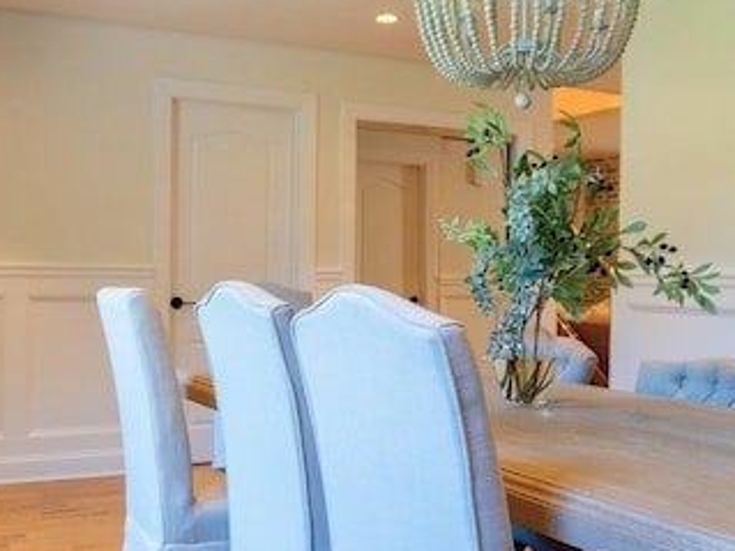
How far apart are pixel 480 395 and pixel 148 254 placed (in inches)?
156

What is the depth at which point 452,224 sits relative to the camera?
2263 millimetres

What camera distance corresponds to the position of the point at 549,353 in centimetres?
249

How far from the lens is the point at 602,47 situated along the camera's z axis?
7.44 feet

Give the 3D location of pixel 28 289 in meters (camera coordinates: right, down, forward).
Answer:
(-1.69, 0.07, 4.66)

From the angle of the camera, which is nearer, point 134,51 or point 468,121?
point 468,121

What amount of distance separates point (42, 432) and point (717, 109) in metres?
3.53

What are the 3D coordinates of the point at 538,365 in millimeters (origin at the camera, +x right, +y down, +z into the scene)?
(418, 221, 2296)

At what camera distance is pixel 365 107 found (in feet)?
18.0

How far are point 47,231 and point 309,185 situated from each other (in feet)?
4.76

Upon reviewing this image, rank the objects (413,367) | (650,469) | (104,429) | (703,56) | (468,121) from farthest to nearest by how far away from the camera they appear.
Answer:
1. (104,429)
2. (703,56)
3. (468,121)
4. (650,469)
5. (413,367)

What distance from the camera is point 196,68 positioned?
5031 millimetres

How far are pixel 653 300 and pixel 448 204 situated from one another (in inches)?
89.4

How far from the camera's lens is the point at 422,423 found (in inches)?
48.4

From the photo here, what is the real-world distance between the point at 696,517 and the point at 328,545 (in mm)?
770

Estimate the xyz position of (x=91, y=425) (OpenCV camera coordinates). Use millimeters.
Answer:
(-1426, 773, 4795)

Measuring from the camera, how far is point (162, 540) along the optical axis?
2295 mm

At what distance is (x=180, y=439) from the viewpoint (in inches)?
90.3

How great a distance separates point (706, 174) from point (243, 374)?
9.42 ft

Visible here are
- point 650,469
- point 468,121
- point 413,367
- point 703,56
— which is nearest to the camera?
point 413,367

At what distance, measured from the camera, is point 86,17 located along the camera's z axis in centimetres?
471

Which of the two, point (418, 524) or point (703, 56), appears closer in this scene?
point (418, 524)

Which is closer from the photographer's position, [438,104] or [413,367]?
[413,367]
